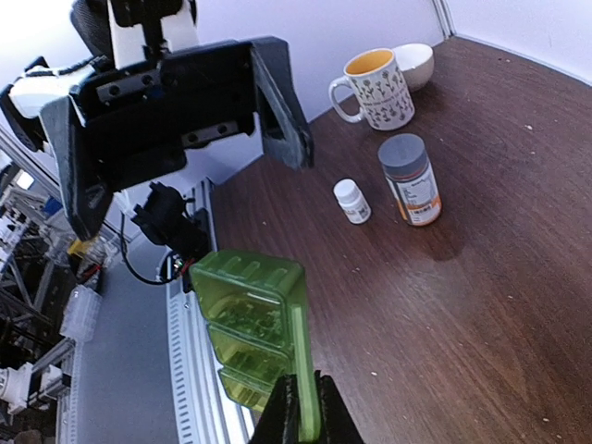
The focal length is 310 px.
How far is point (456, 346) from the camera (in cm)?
26.6
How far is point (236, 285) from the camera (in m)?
0.102
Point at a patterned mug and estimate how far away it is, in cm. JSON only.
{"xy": [375, 78], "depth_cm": 42.9}
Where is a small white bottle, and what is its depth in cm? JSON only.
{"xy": [350, 198], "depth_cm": 39.0}
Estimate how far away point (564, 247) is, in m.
0.255
